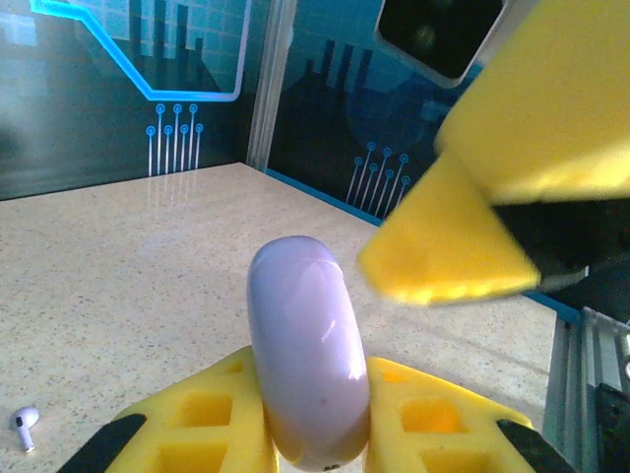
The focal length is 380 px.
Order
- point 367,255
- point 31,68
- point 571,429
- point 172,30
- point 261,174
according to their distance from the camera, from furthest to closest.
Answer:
point 261,174 > point 172,30 > point 31,68 > point 571,429 > point 367,255

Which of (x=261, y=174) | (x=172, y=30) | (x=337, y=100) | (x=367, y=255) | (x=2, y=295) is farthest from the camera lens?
(x=261, y=174)

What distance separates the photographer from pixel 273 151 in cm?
91.6

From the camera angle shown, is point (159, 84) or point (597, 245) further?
point (159, 84)

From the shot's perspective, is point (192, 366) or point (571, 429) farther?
point (571, 429)

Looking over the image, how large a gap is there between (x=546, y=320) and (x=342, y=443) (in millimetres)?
622

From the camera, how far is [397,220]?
129mm

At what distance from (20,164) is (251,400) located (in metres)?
0.633

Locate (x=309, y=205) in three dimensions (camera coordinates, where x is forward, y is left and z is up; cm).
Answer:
(76.5, 1.1, 6.1)

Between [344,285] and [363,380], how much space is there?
0.056 ft

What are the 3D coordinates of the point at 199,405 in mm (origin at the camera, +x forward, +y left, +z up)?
(69, 21, -31)

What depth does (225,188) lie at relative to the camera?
747 millimetres

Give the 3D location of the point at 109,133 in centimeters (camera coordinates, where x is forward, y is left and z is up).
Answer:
(62.3, 33.6, 16.8)

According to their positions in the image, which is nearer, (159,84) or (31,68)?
(31,68)

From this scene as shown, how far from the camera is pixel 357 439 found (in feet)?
0.212

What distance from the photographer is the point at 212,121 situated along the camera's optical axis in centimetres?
79.0

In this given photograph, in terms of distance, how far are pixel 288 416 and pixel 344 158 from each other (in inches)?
30.89

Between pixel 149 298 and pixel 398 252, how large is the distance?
1.230 feet

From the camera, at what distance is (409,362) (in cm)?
42.8

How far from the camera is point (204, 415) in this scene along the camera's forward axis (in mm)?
69

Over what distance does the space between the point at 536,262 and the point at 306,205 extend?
64.5cm

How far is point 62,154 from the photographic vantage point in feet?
1.889

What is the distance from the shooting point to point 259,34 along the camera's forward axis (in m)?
0.792
